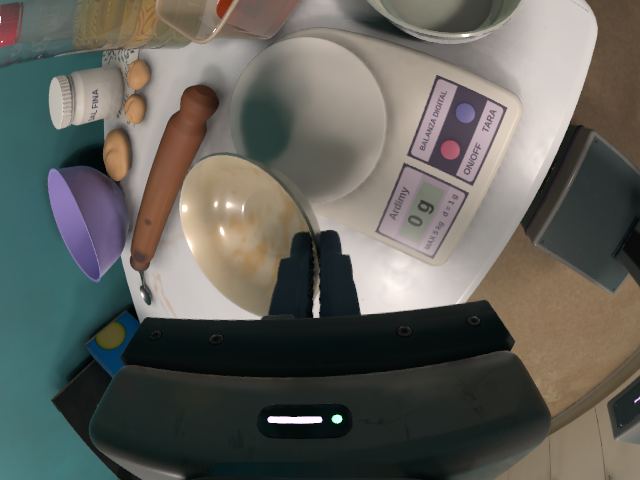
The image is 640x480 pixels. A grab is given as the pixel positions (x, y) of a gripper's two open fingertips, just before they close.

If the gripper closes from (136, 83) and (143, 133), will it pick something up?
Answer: Yes

